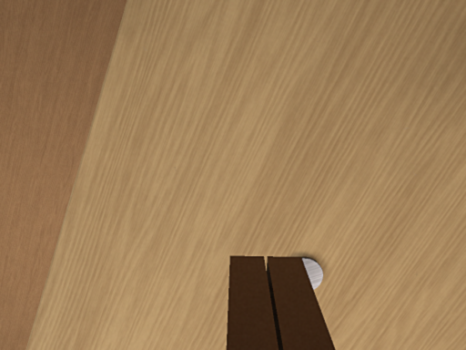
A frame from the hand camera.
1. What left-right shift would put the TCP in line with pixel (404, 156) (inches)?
Right 3.1in
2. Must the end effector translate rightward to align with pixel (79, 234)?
No
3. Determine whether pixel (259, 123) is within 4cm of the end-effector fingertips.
No
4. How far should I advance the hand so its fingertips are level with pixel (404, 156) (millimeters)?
64mm
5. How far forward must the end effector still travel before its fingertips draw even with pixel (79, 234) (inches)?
2.7in
